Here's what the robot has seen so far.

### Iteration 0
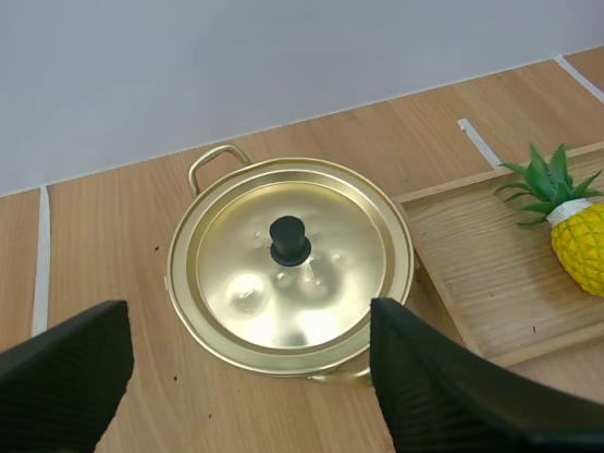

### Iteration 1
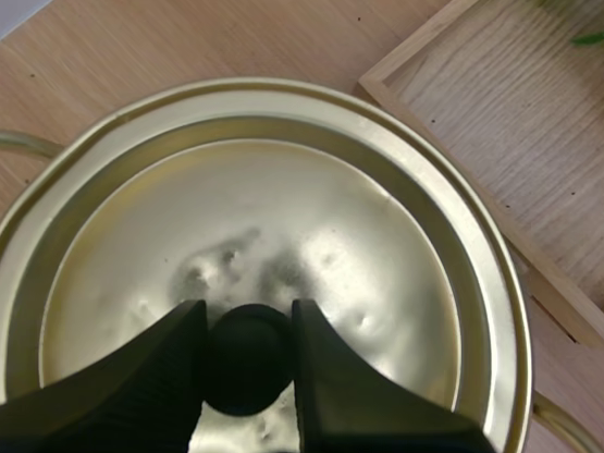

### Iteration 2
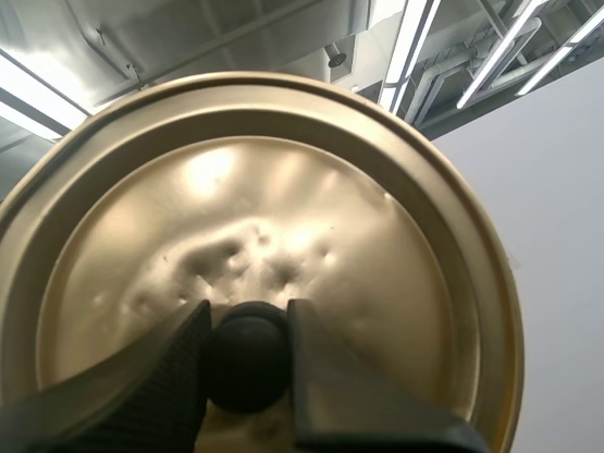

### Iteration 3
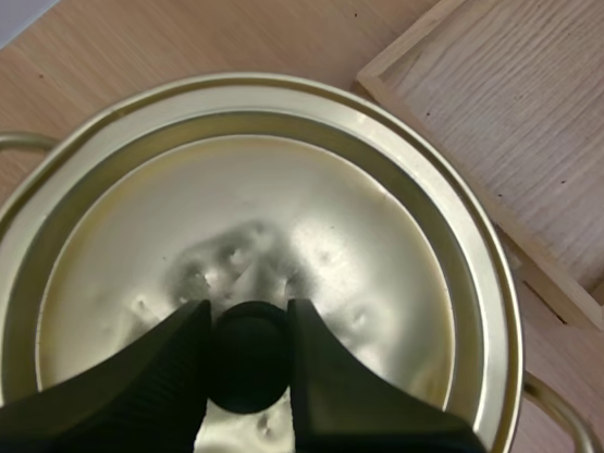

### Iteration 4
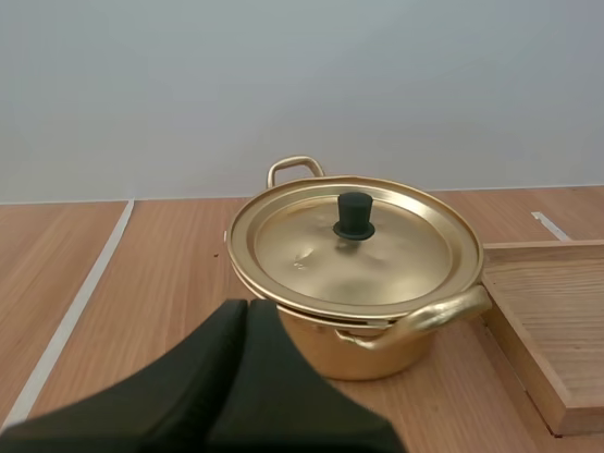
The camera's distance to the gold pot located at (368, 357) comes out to 26 centimetres.
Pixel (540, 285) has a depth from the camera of 35 centimetres.
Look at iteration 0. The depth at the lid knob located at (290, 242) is 27 centimetres.
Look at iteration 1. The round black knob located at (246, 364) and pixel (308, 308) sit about 2 centimetres from each other.
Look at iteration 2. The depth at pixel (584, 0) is 348 centimetres.
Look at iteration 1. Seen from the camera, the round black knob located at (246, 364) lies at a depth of 11 centimetres.
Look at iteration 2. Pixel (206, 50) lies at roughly 207 centimetres from the camera.
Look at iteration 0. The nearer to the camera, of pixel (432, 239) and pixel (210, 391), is pixel (210, 391).
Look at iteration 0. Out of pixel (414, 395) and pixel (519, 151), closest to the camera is pixel (414, 395).
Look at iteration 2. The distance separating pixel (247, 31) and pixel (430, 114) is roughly 313 centimetres.
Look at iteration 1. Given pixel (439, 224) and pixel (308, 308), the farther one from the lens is pixel (439, 224).
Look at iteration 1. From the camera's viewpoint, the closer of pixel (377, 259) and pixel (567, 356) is pixel (377, 259).
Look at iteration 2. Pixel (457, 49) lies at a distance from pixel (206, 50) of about 253 centimetres.
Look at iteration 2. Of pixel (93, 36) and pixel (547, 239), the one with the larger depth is pixel (93, 36).
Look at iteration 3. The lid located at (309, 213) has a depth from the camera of 15 centimetres.
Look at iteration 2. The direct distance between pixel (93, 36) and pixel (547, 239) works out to 193 centimetres.
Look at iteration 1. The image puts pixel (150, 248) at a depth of 13 centimetres.
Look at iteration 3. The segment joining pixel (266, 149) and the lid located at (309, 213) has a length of 3 centimetres.
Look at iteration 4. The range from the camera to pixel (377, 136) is 47 centimetres.
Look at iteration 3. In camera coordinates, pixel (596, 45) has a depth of 22 centimetres.
